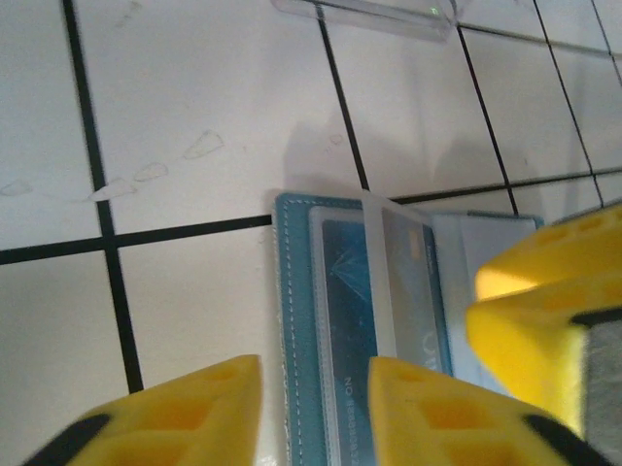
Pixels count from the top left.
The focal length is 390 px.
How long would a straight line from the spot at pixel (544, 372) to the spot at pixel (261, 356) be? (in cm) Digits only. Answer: 8.1
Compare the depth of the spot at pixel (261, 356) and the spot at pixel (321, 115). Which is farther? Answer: spot at pixel (321, 115)
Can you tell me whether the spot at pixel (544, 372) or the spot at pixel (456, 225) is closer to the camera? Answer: spot at pixel (544, 372)
